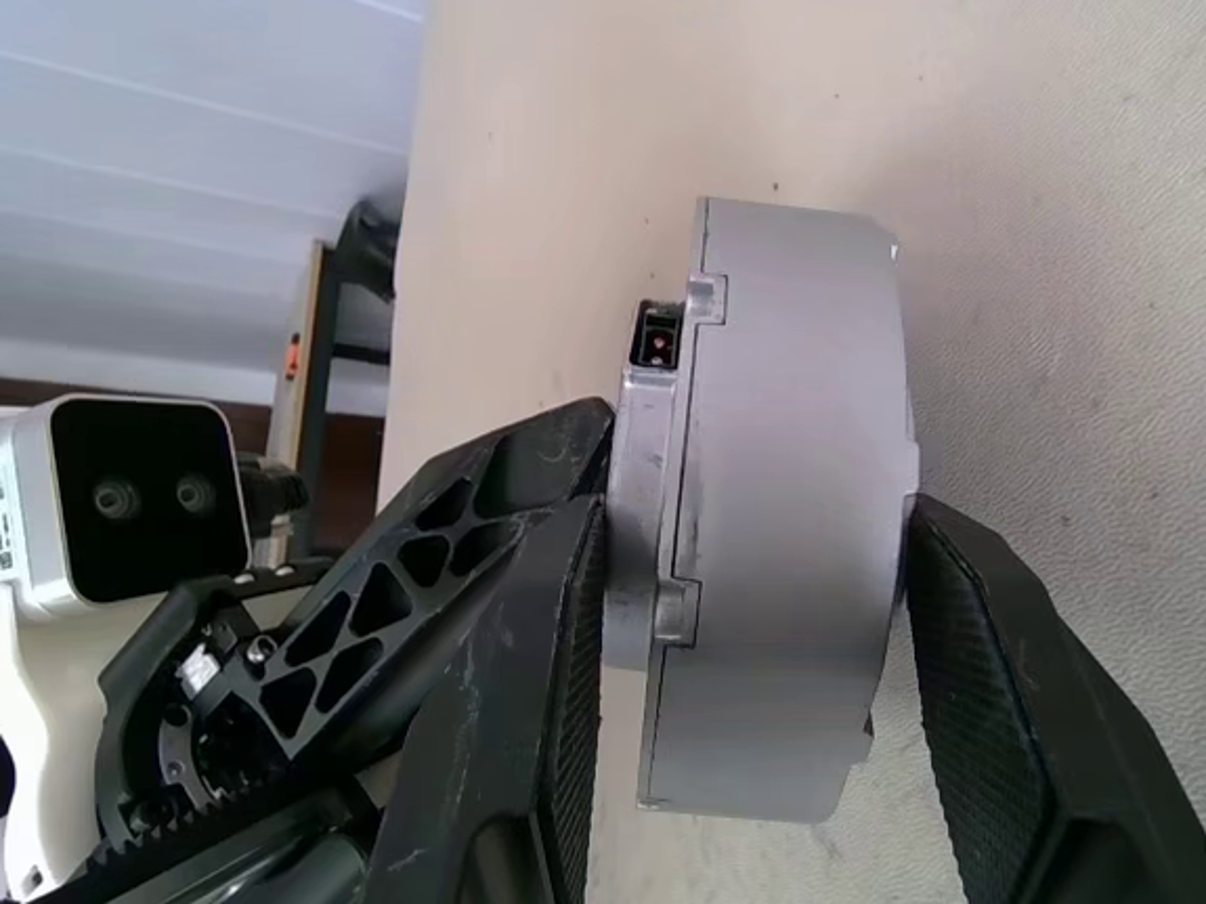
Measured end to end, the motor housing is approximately 0.074 metres.
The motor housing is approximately 0.031 metres in width.
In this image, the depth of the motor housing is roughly 0.086 metres.
